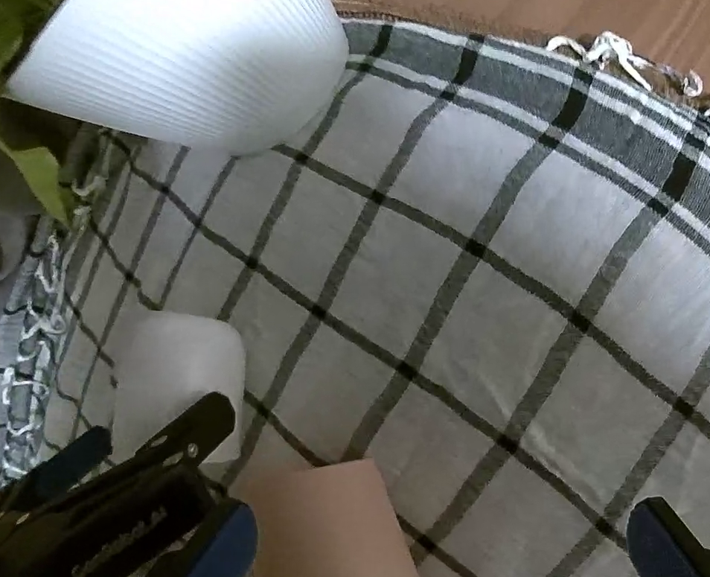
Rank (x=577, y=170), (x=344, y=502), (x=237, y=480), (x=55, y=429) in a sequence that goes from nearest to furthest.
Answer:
(x=344, y=502), (x=577, y=170), (x=237, y=480), (x=55, y=429)

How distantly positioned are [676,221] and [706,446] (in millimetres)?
92

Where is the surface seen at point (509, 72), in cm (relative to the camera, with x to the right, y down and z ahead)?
(6.7, -10.5, 19.2)

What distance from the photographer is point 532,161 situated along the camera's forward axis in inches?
7.25

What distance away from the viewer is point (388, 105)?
224 mm

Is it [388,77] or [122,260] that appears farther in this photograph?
[122,260]

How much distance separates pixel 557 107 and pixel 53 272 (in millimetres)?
382

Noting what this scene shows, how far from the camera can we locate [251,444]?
23.2 cm

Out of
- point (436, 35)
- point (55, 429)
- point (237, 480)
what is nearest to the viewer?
point (436, 35)

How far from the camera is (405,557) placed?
15.7cm

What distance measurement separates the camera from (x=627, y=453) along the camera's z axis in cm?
14.6

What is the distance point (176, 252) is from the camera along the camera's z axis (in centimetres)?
28.2

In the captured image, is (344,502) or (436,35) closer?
(344,502)

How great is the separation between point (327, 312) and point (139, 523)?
0.131 metres

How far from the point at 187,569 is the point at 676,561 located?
98 mm

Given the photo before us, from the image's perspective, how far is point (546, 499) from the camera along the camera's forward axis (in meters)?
0.158

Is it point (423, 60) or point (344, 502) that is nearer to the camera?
point (344, 502)

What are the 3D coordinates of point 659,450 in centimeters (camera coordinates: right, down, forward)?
(11.6, 5.9, 14.0)

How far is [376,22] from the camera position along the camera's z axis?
0.234 metres

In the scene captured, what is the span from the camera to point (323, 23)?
213 mm

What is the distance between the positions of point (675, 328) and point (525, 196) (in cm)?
8.3

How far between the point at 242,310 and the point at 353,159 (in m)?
0.098

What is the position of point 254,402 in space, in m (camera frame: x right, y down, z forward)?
(-0.054, 0.058, 0.234)
